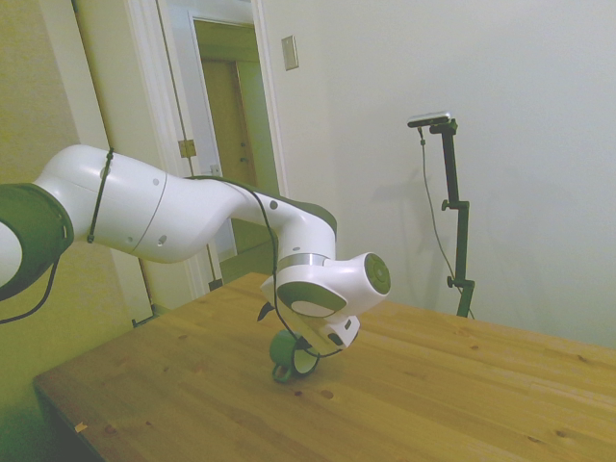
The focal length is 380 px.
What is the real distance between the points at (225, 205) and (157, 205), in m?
0.099
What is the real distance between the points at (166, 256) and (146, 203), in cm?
7.1
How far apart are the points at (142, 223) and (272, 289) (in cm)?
35.2
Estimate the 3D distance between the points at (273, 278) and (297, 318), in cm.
9.1
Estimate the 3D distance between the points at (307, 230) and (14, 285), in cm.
37.3
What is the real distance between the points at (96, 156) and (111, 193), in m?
0.044
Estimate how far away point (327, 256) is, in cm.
58.7
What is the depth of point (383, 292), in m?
0.579
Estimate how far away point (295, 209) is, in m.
0.607
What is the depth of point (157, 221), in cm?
42.0
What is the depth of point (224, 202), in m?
0.498
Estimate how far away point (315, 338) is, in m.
0.738
